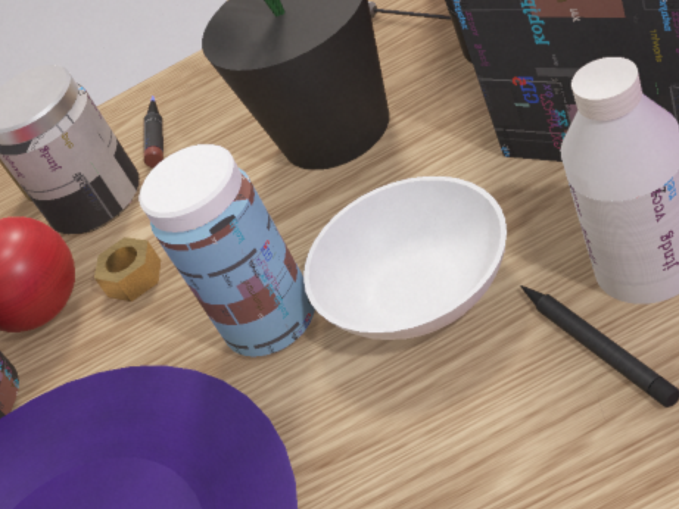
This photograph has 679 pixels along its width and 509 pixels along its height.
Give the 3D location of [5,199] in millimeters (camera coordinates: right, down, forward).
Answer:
(-272, -45, 884)

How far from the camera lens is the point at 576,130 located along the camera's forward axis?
21.11 inches

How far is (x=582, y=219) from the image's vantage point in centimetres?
56.8

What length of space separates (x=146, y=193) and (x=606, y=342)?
0.255 m

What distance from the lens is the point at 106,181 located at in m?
0.787

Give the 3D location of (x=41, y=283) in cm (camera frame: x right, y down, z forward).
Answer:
(-19.5, 1.9, 71.2)

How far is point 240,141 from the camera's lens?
0.821m

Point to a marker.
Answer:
[152, 136]

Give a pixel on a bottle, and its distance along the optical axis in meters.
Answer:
(631,186), 0.529 meters

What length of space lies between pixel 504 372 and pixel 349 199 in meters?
0.192

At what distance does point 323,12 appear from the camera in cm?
70.2

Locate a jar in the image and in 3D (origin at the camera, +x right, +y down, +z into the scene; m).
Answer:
(61, 149), at (-0.192, -0.073, 0.754)

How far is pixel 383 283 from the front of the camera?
0.660 meters

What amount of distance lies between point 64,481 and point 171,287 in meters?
0.155

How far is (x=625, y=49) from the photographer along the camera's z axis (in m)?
0.594

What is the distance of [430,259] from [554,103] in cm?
11.6

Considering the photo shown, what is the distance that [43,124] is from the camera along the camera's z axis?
29.22 inches
